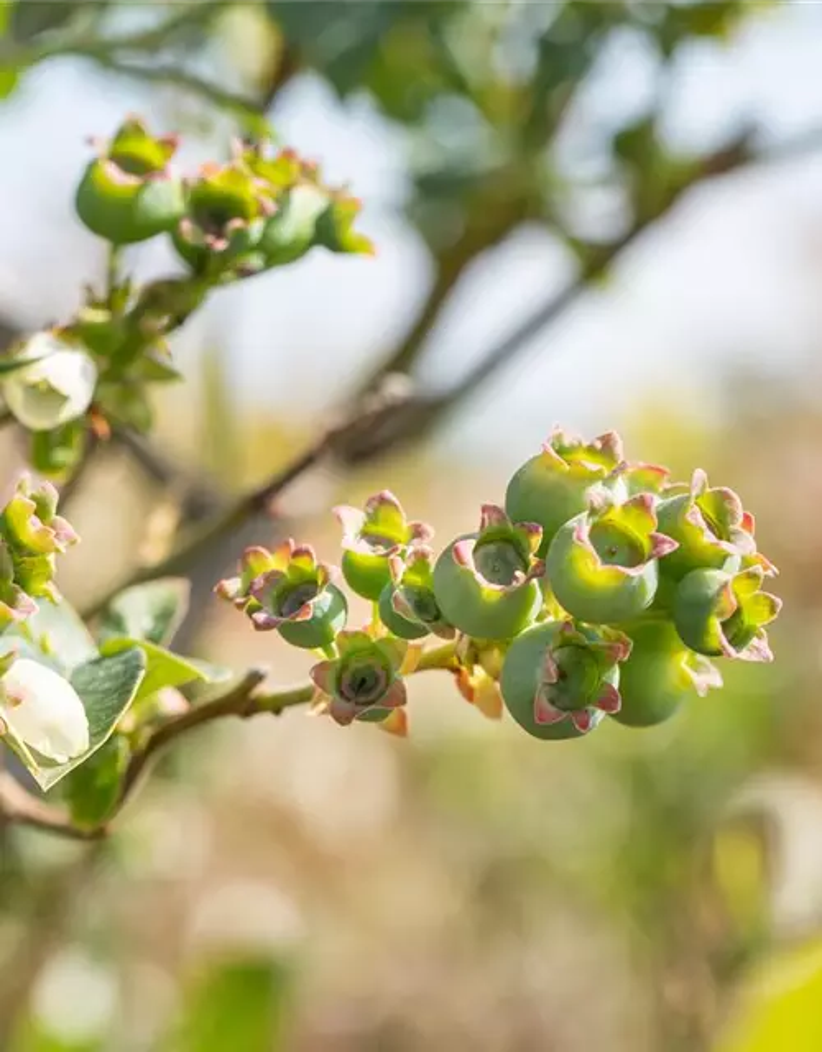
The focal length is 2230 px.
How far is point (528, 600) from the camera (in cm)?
17.3
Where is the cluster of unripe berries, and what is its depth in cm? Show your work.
Pixel: (533, 594)
Endpoints: (222, 594), (775, 569)
Size in pixels = √((775 - 222)² + (594 - 569)²) = 554 px
Real size ≈ 4.3 cm
Depth = focal length · real size / size in pixels = 2230 · 4.3 / 554 = 17.3 cm
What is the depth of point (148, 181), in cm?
20.4
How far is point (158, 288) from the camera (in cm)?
21.0
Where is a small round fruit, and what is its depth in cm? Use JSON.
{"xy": [530, 684], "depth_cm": 17.1}
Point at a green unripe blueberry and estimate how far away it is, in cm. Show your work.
Pixel: (607, 562)
Endpoints: (569, 612), (651, 498)
Size in pixels = √((651 - 569)² + (612 - 498)²) = 140 px
Real size ≈ 1.1 cm
Depth = focal length · real size / size in pixels = 2230 · 1.1 / 140 = 17.5 cm
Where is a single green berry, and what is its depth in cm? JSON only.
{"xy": [490, 577], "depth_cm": 17.4}
